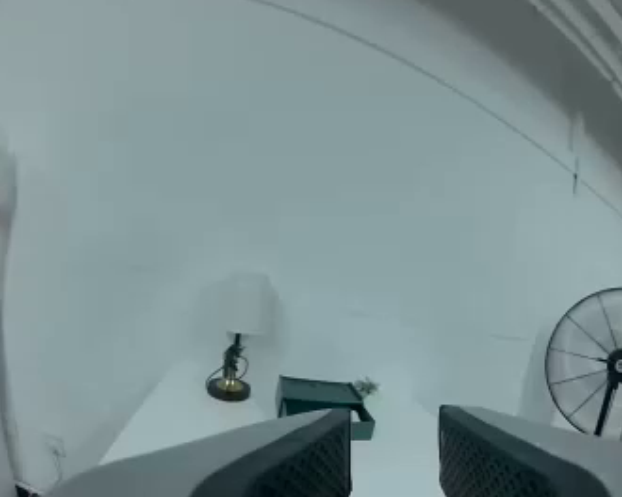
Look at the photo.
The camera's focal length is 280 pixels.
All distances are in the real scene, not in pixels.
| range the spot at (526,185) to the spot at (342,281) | 1179 millimeters |
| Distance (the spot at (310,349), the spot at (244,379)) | 250 millimeters |
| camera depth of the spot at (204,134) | 1029 millimeters |
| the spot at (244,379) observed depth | 955 millimeters |
